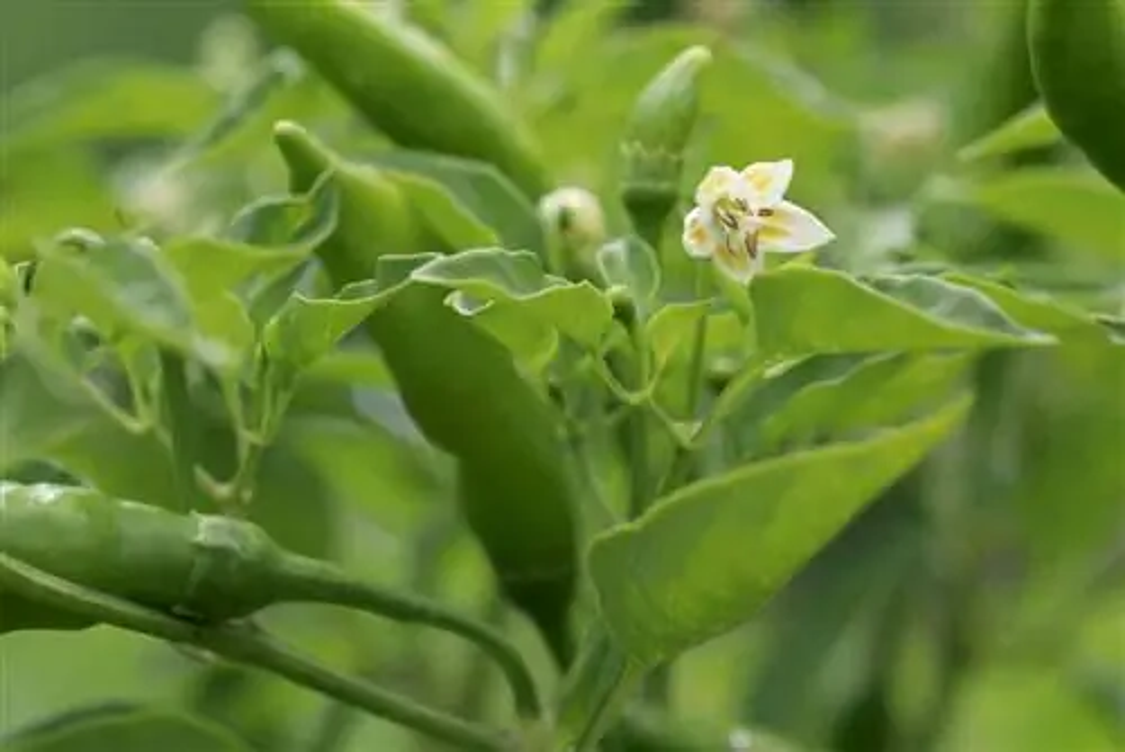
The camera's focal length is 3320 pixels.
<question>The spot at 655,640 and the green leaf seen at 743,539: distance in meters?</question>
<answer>0.021 meters</answer>
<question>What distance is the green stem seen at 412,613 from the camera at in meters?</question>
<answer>0.408 meters</answer>
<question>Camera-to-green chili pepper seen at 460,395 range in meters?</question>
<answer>0.423 meters</answer>
